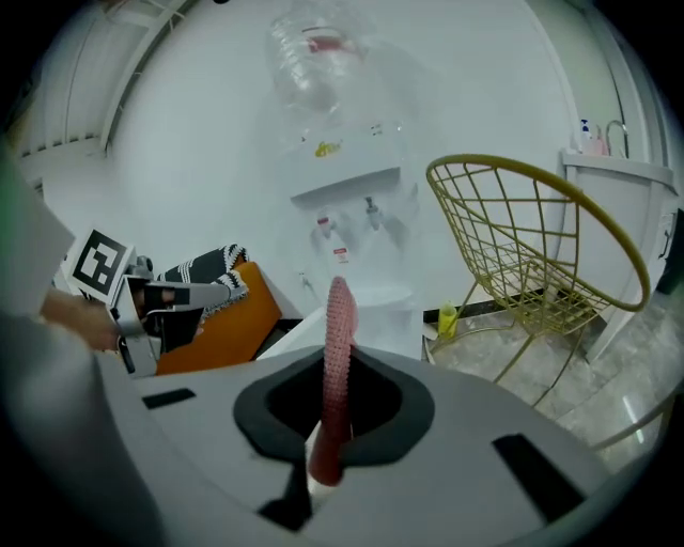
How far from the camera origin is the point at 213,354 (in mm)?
500

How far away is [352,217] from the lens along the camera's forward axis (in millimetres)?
365

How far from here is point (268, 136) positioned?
0.507 metres

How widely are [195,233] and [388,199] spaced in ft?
3.856

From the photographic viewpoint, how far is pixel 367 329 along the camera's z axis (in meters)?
0.654

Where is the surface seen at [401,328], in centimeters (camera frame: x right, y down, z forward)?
(22.3, 22.3, 56.3)

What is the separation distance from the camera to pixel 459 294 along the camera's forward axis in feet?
2.173

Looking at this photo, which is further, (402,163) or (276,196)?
(276,196)

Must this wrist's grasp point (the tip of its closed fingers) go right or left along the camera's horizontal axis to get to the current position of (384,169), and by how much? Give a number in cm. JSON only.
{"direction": "right", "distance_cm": 8.7}

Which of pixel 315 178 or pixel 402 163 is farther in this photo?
pixel 315 178

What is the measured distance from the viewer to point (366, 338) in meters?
0.680

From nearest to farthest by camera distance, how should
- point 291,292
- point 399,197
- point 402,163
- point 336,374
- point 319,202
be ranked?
point 336,374 < point 402,163 < point 399,197 < point 319,202 < point 291,292

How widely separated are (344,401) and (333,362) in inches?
1.04

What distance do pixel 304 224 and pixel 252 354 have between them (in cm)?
70.8

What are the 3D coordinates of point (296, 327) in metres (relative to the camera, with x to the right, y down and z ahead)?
(-0.139, 0.179, 0.469)

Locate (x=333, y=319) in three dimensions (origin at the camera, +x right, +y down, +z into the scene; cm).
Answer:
(-0.5, 3.0, 9.3)

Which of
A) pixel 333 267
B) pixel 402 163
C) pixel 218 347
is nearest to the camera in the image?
pixel 402 163

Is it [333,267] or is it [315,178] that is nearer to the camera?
[315,178]

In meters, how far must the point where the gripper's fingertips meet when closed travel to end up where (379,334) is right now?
0.586

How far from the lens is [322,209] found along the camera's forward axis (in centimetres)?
37.0

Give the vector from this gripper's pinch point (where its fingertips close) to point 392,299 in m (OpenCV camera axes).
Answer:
(0.135, 0.024, 0.284)

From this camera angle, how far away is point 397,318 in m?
0.549

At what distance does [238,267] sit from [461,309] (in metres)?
0.995

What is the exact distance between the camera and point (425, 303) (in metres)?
0.730

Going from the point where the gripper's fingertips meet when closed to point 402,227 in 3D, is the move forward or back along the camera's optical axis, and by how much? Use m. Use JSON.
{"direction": "forward", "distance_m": 0.234}

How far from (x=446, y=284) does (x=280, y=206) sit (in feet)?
2.679

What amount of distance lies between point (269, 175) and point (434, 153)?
0.636 m
